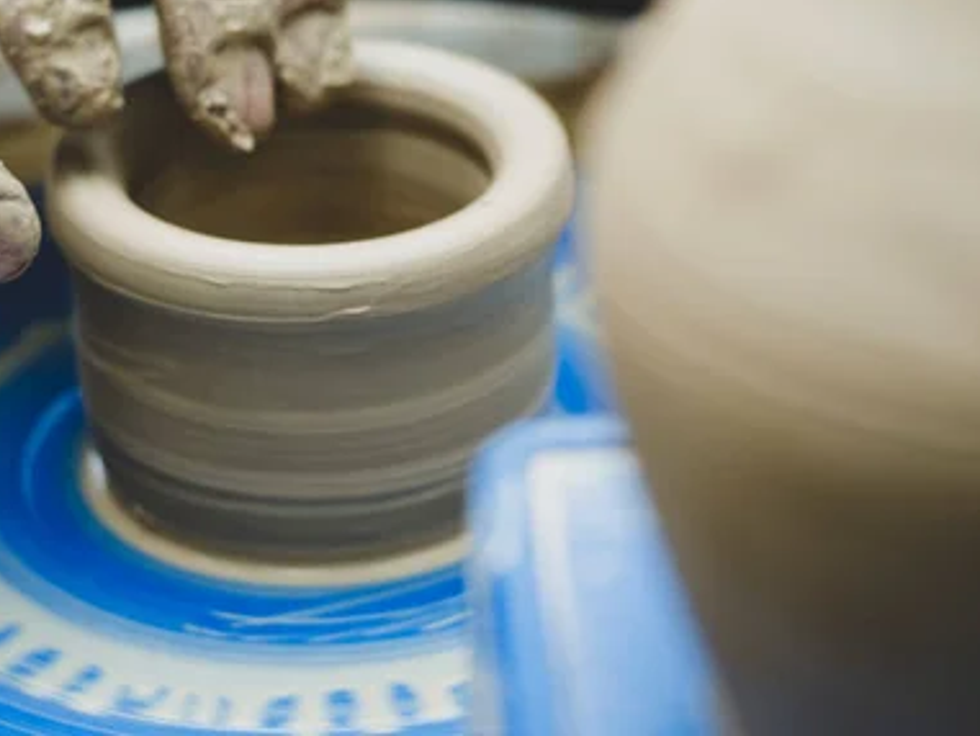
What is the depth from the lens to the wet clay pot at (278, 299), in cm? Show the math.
Edge pixels: (48, 206), (572, 206)
Real span parallel to the image plane ≈ 7.7 cm
Span in pixels = 572 − 48 = 524 px
Focal length ≈ 3230 px
Depth = focal length × real span ÷ span in pixels = 3230 × 7.7 ÷ 524 = 47.5 cm
